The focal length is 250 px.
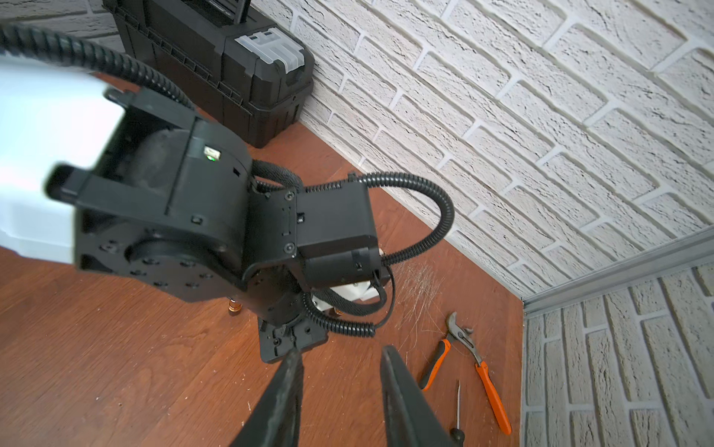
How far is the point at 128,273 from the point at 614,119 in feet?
2.135

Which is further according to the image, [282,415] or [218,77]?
[218,77]

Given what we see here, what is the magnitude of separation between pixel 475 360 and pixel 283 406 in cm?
57.5

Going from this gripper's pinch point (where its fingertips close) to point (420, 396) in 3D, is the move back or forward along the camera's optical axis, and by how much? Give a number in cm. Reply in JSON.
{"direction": "back", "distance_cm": 2.6}

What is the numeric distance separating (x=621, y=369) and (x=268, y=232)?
23.24 inches

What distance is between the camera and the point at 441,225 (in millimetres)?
184

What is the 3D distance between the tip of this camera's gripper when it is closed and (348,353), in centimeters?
37.9

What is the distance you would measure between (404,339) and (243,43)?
61.4cm

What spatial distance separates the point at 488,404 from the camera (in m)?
0.489

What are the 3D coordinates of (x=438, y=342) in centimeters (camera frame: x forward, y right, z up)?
(50.6, 18.6, -23.0)

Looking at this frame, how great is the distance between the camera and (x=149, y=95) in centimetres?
11.7

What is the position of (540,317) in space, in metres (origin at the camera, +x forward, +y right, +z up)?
(0.606, 0.469, -0.218)

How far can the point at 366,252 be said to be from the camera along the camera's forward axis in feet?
0.477

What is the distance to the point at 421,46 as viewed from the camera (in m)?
0.497

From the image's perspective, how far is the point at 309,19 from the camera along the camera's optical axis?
57.6 cm

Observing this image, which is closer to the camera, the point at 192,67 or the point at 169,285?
the point at 169,285

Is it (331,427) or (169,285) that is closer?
(169,285)

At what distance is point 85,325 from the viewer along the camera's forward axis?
32.8cm

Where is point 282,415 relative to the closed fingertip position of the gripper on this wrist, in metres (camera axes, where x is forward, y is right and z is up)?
(-0.028, -0.018, 0.002)

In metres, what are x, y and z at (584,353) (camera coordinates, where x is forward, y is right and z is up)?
(0.464, 0.441, -0.230)

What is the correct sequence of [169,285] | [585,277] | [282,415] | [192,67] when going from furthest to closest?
[585,277]
[192,67]
[169,285]
[282,415]

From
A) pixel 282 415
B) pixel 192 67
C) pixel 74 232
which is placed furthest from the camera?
pixel 192 67

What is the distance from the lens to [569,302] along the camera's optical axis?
569mm

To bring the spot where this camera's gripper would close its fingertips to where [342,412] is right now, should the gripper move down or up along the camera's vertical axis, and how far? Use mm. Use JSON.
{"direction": "down", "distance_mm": 227}

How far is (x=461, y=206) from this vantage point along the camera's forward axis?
0.641 metres

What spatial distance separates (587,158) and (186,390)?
74.4 cm

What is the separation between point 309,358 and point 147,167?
1.241 feet
